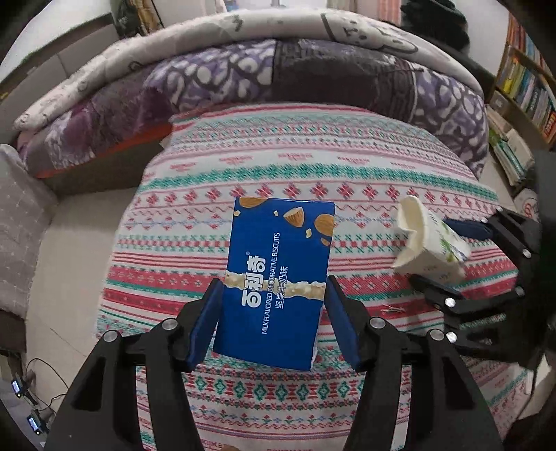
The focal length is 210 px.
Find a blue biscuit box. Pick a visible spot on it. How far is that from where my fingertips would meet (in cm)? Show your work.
Where the fingertips would meet: pixel (273, 285), depth: about 13.1 cm
Blue biscuit box: pixel (278, 278), depth: about 10.4 cm
Forward = object depth - fingertip depth = 10.4 - 13.1 = -2.7 cm
Right of the fingertips: about 0.3 cm
Down from the fingertips: about -1.1 cm
Straight-line distance = sqrt(forward^2 + right^2 + down^2) = sqrt((-2.7)^2 + 0.3^2 + (-1.1)^2) = 2.9 cm
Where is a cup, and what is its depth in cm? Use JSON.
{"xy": [427, 243], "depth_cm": 14.5}
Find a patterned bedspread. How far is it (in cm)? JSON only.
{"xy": [278, 173], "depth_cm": 23.1}
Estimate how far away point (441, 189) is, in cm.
21.4
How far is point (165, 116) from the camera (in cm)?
34.3
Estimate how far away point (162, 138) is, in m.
0.375
